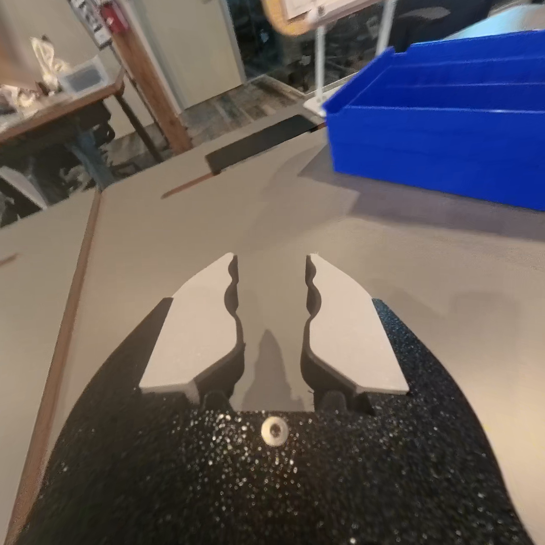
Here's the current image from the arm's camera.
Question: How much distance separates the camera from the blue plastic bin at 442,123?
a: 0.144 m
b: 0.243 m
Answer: b: 0.243 m

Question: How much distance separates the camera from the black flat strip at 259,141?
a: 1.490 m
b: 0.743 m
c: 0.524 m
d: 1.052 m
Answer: c: 0.524 m

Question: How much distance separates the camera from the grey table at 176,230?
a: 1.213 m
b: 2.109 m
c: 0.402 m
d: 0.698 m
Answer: c: 0.402 m

